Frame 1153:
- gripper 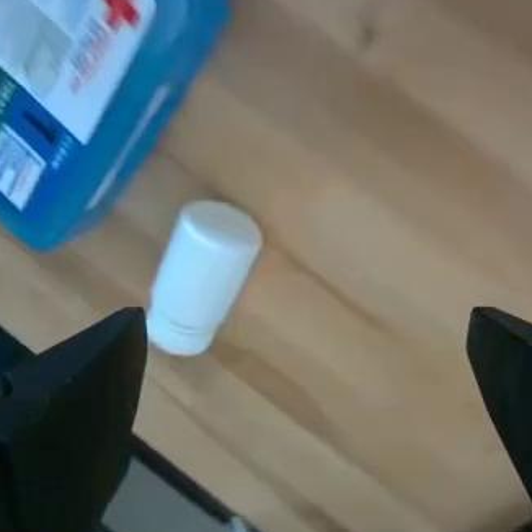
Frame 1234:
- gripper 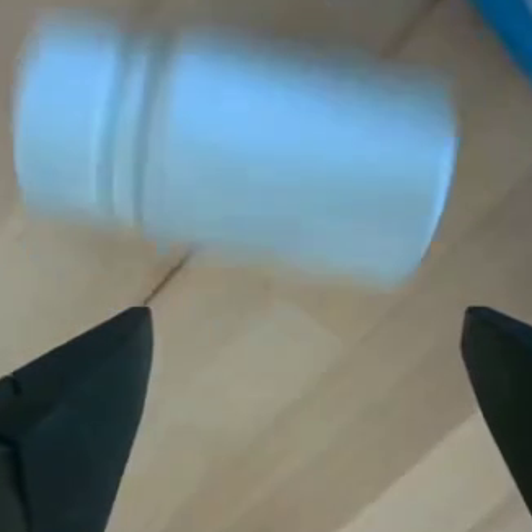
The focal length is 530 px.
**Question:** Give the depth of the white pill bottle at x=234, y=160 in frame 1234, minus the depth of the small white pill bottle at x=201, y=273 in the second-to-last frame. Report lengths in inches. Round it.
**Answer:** -6 in.

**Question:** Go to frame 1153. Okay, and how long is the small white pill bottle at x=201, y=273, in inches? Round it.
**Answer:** 3 in.

